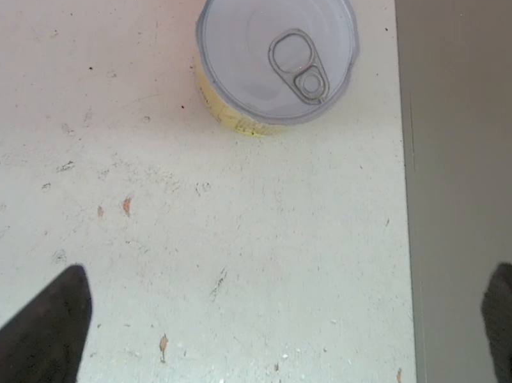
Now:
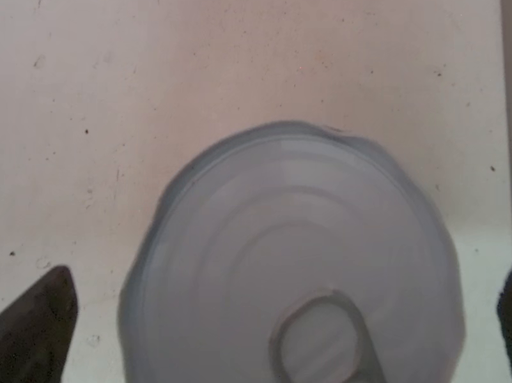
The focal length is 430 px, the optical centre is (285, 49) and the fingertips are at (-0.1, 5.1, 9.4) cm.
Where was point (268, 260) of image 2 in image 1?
[267, 14]
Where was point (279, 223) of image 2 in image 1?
out of view
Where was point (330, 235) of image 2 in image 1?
[296, 5]
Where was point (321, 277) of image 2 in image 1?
[292, 24]
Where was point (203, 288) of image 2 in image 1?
[235, 23]
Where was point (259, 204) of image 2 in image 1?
out of view
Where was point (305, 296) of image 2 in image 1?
[285, 31]
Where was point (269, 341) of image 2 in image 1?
[268, 49]
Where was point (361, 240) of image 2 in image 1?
[311, 9]
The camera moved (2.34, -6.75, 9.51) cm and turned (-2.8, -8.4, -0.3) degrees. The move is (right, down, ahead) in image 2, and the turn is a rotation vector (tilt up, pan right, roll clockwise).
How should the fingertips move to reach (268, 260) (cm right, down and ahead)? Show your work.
In image 1: (267, 14)
Lens distortion: small
Corrected for the turn = (267, 14) rotated by (2.8, 8.4, 0.3) degrees = (331, -7)
Disparity in y = -7 - 260 = -267 px
Pixels from centre = -7 - 49 = -56 px
Depth = (focal length * move down - pixels from centre * move ahead) / disparity = (430 * (-6.75) - (-56) * 9.51) / (-267) = (-2902.5 - (-532.56)) / (-267) = -2369.94 / (-267) = 8.9 cm
Right of the camera ≈ -0.3 cm
Down from the camera ≈ 4.1 cm
From the fingertips = (right, down, depth) - fingertips = (-0.3, 4.1, 8.9) - (-0.1, 5.1, 9.4) = (-0.2, -1.0, -0.5) cm
Would the fingertips close on that exact spot? maybe
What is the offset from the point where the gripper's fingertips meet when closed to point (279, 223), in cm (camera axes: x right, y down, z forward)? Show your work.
In image 1: out of view, so can't triangulate
Depth by eye ≈ 9.6 cm
Right of the camera ≈ -0.1 cm
Down from the camera ≈ 3.6 cm
From the fingertips = (right, down, depth) - fingertips = (-0.1, 3.6, 9.6) - (-0.1, 5.1, 9.4) = (0.0, -1.5, 0.2) cm
Would the fingertips close on that exact spot? maybe
